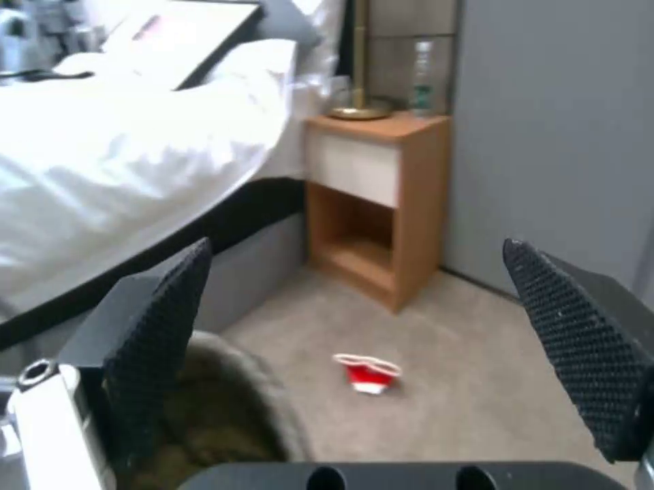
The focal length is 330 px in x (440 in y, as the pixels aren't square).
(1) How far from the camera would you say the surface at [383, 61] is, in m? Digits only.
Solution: 1.209
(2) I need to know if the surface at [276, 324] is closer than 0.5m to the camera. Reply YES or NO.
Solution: NO
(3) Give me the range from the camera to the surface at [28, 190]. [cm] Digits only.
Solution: 61.1
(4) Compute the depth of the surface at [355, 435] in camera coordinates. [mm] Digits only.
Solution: 744
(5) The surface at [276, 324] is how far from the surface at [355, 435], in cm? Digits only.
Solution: 39.1
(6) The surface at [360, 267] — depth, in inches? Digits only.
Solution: 47.4
